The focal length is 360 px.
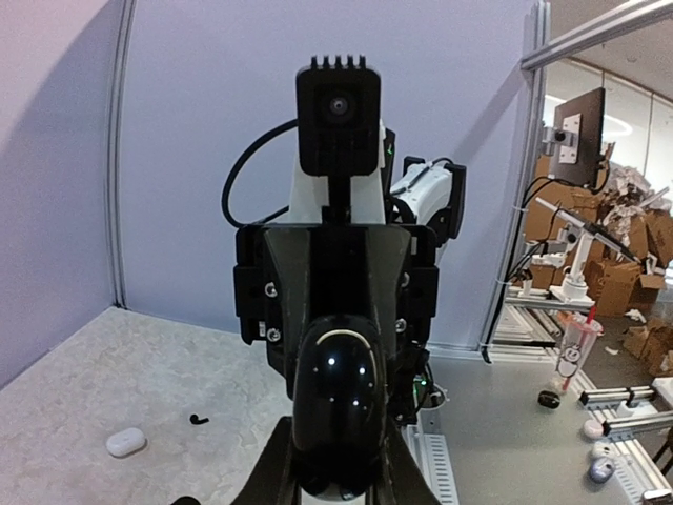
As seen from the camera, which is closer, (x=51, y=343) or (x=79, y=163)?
(x=51, y=343)

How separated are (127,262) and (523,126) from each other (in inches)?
42.62

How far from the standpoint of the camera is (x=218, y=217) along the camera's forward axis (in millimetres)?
838

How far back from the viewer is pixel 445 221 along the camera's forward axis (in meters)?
0.510

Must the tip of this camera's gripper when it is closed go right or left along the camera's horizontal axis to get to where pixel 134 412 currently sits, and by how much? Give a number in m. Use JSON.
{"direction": "left", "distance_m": 0.353}

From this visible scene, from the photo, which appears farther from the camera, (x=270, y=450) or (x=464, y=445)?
(x=464, y=445)

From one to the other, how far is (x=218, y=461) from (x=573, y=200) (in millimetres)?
3797

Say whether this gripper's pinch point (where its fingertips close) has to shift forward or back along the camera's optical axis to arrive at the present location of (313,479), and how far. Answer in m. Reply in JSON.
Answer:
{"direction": "back", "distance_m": 0.027}

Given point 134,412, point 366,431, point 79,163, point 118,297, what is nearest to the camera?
point 366,431

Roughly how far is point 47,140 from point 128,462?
652 millimetres

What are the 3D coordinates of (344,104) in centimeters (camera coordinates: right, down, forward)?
(0.5, -6.1, 14.6)

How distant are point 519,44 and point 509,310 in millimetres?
851

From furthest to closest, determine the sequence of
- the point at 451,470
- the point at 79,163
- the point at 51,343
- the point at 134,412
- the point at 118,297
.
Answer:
1. the point at 118,297
2. the point at 79,163
3. the point at 51,343
4. the point at 134,412
5. the point at 451,470

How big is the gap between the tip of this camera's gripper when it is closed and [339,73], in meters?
0.133

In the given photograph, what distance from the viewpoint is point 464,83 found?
0.706 m

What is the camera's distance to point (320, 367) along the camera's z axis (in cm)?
7.1

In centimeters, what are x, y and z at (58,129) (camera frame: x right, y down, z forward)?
(-60.6, -26.0, 60.0)

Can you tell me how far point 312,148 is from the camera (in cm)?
15.5

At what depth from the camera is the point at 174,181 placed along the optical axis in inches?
32.51

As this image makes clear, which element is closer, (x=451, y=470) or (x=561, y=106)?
(x=451, y=470)

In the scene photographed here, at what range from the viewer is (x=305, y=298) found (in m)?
0.117

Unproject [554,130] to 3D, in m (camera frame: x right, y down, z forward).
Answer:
(0.510, -0.269, 0.688)

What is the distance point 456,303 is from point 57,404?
2.957ft

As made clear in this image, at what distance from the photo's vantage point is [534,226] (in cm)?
85.9

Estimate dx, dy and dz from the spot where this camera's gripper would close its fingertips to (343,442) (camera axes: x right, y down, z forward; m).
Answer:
(0.002, -0.015, -0.030)

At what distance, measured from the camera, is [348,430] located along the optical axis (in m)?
0.064

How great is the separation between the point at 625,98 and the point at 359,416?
4876 mm
